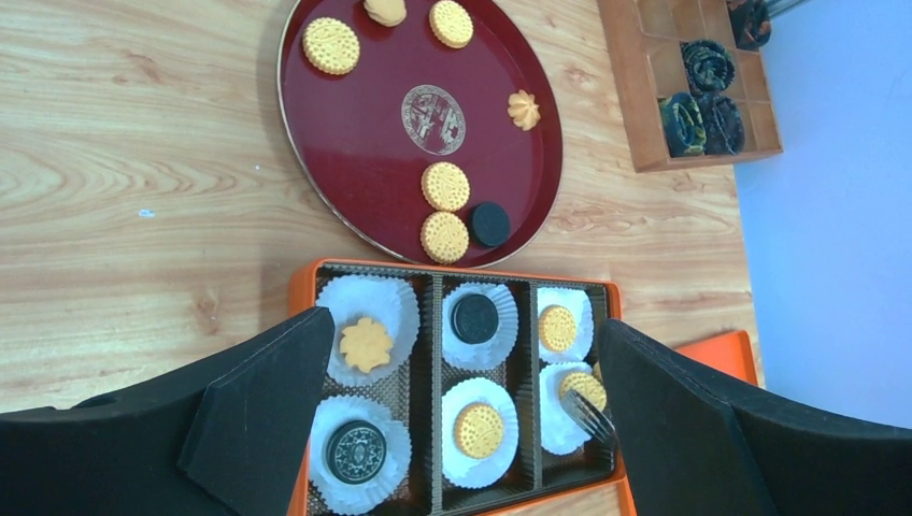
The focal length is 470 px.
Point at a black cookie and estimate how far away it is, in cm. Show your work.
Pixel: (356, 448)
Opposite edges: (335, 431), (377, 473)
Apparent size = √((377 - 335)² + (473 - 431)²) = 59 px
Real size ≈ 4.8 cm
Depth = focal length × real size / apparent size = 470 × 4.8 / 59 = 38.2 cm
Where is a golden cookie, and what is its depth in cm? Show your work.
Pixel: (480, 424)
Opposite edges: (479, 403), (479, 458)
Apparent size = 458 - 403 = 55 px
Real size ≈ 4.8 cm
Depth = focal length × real size / apparent size = 470 × 4.8 / 55 = 41.0 cm
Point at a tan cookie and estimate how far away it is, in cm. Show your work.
Pixel: (366, 344)
Opposite edges: (344, 357), (386, 333)
Apparent size = √((386 - 344)² + (357 - 333)²) = 48 px
Real size ≈ 3.8 cm
Depth = focal length × real size / apparent size = 470 × 3.8 / 48 = 37.2 cm
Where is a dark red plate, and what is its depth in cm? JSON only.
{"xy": [387, 118], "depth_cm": 42.5}
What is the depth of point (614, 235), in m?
0.582
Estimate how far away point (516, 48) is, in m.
0.510
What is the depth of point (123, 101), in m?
0.317
